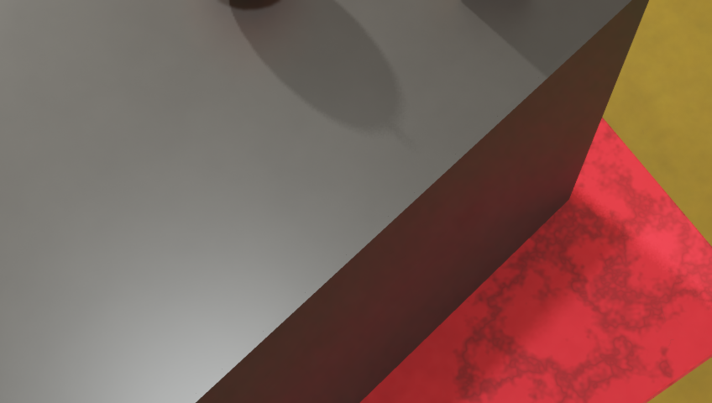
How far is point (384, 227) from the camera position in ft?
2.479

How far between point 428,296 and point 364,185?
0.247 metres

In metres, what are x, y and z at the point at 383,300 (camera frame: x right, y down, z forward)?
(0.019, 0.070, 0.884)

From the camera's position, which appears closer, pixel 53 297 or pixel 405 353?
pixel 53 297

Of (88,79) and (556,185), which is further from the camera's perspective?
(556,185)

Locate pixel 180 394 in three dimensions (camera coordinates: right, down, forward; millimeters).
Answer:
(-100, 110, 713)

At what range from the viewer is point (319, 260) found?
747 mm

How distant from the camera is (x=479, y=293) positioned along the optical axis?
1.127 m

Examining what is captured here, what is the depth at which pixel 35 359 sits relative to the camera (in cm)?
72.1

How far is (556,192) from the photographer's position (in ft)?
3.587

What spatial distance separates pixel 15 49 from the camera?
2.637ft

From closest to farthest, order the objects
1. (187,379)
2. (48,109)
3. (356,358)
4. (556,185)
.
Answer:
(187,379) < (48,109) < (356,358) < (556,185)

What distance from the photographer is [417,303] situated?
3.213 ft

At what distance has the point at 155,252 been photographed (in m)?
0.748

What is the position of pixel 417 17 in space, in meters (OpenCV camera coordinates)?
(0.040, -0.120, 0.816)

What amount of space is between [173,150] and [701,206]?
1278 millimetres

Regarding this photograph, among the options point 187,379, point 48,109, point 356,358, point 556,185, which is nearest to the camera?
point 187,379

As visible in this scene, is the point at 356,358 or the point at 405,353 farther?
the point at 405,353

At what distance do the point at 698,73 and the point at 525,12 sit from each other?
1.239 meters

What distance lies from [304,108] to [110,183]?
129 millimetres

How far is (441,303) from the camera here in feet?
3.446

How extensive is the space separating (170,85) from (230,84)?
38 mm

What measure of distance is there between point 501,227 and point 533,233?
0.449 ft
